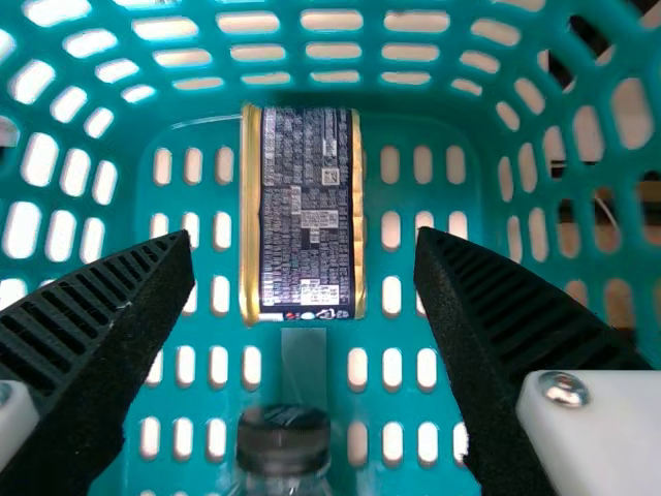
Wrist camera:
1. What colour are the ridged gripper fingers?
Black
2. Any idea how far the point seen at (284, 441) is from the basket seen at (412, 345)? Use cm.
8.5 centimeters
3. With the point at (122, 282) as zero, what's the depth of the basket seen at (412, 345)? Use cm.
11.0 centimeters
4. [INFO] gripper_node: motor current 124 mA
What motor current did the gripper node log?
124 mA
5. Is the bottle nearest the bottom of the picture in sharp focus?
No, it's a bit blurry
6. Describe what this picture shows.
A gripper's two ridged fingers reach into a plastic basket that holds a rectangular tin with a printed label and a bottle with a cap.
